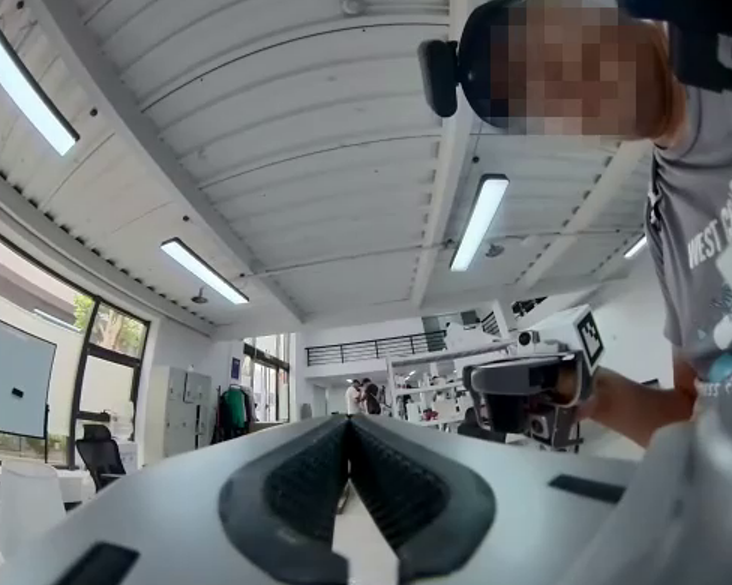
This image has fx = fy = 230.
Of the surface at (246, 168) and the white ribbed ceiling at (234, 119), the camera is closer to the white ribbed ceiling at (234, 119).
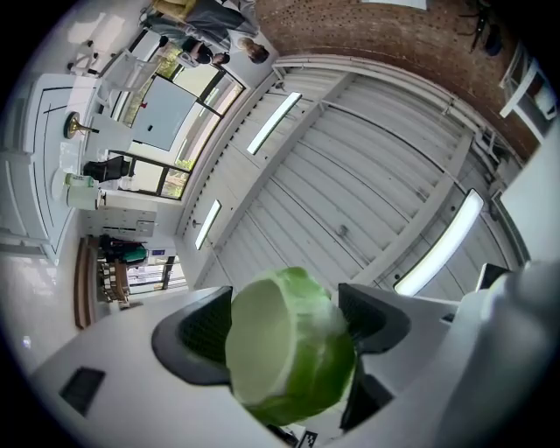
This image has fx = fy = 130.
Of the surface at (252, 118) and the surface at (177, 120), the camera is closer to the surface at (177, 120).
